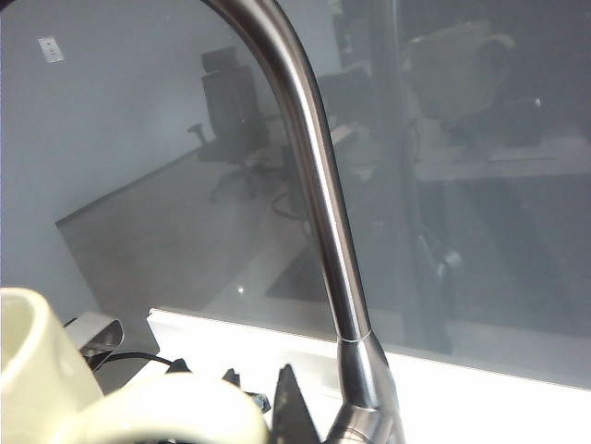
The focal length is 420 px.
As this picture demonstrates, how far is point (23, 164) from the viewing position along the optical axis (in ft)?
1.594

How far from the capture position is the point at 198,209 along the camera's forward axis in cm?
39.8

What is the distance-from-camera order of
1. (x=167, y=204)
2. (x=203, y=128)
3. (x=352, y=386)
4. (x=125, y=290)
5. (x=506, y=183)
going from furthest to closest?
(x=125, y=290) > (x=167, y=204) > (x=203, y=128) > (x=352, y=386) > (x=506, y=183)

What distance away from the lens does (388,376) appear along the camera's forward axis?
30.0 centimetres

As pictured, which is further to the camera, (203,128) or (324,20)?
(203,128)

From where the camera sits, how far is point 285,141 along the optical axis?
0.321 meters

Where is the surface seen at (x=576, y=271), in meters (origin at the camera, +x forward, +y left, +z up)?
(0.270, -0.177, -0.033)

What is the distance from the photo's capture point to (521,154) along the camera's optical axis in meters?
0.253

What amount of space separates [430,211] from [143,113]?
0.841 feet

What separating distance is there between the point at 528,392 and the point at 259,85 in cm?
30.5

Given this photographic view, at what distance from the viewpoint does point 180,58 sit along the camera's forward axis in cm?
32.5

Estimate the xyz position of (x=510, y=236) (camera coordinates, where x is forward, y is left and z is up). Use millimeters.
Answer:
(279, -138, -10)

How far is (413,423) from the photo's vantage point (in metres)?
0.372

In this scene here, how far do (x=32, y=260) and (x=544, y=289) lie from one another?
0.618 metres

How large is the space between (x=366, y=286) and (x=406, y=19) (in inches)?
7.94

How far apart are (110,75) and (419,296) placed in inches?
12.61

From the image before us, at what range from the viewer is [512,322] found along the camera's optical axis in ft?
1.009

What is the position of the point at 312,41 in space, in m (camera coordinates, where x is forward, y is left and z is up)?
(0.274, -0.008, 0.117)

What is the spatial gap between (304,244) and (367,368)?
4.51 inches

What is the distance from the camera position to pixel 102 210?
463 millimetres

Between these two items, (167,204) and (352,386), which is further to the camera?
(167,204)

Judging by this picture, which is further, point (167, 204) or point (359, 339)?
point (167, 204)

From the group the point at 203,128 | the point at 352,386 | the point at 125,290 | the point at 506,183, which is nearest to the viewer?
the point at 506,183
